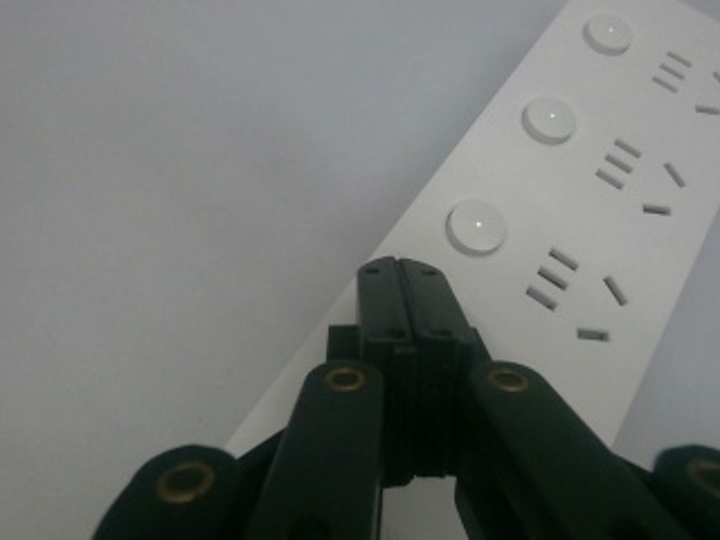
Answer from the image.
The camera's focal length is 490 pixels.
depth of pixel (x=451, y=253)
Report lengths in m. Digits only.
0.126
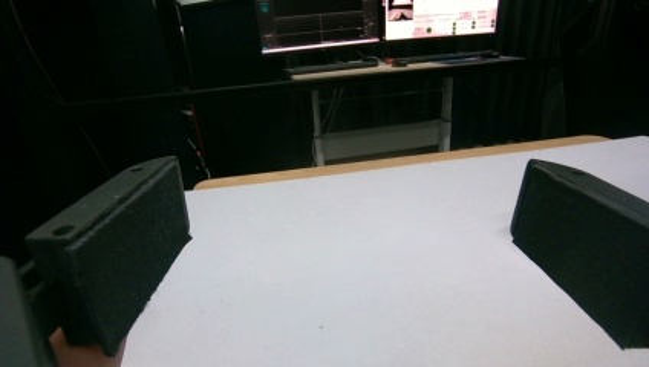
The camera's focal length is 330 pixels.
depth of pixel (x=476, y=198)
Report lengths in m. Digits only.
0.430
